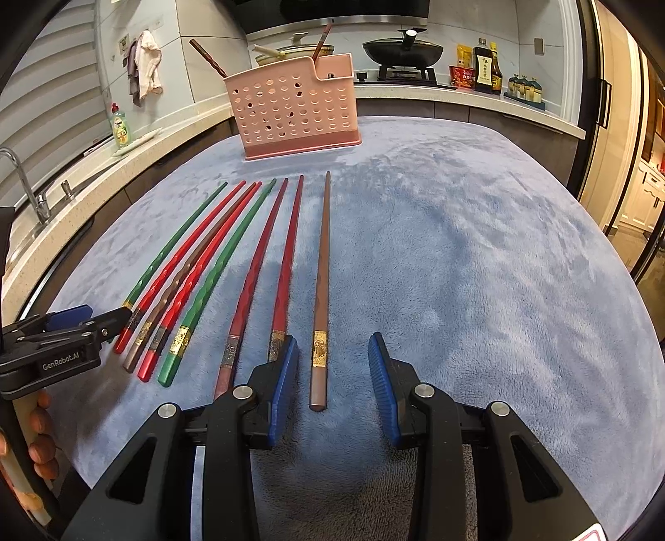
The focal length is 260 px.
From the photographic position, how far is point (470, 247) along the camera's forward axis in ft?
0.527

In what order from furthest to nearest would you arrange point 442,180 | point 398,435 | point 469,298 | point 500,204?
point 442,180, point 500,204, point 469,298, point 398,435

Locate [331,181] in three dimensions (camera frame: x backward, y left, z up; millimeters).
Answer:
(-255, 3, 102)

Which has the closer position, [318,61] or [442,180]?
[442,180]

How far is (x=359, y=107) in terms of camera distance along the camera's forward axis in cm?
67.2

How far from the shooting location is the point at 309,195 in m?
0.240

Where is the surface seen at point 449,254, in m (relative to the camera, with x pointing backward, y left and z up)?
(-0.159, -0.077, 0.017)

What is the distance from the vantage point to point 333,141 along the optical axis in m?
0.340

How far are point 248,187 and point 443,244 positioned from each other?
0.225m

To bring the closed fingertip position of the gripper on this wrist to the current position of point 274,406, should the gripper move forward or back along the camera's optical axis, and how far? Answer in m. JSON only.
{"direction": "back", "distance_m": 0.057}

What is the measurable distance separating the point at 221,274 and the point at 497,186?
0.277 meters

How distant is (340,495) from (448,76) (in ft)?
4.910

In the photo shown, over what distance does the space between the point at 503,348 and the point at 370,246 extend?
0.108 meters

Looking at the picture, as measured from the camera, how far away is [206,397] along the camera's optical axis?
0.112m

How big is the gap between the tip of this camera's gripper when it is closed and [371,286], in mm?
44

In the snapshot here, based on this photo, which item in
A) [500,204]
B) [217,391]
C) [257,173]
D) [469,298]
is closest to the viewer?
[217,391]

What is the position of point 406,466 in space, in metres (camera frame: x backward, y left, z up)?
(-0.081, -0.029, -0.075)

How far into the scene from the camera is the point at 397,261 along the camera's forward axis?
0.161 metres

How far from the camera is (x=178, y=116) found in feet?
2.279

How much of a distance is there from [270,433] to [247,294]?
104 mm

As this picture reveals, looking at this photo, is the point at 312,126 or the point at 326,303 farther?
the point at 312,126

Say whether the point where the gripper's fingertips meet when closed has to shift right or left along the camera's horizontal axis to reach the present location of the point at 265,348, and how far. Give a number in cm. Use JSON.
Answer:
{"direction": "left", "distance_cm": 3.8}

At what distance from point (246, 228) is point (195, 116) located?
85.2 centimetres

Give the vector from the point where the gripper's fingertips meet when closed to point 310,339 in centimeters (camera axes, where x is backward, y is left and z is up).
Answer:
(-0.2, 1.3, 0.6)

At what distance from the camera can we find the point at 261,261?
17.7cm

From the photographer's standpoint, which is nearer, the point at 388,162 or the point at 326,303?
the point at 326,303

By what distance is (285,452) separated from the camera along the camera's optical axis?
91 mm
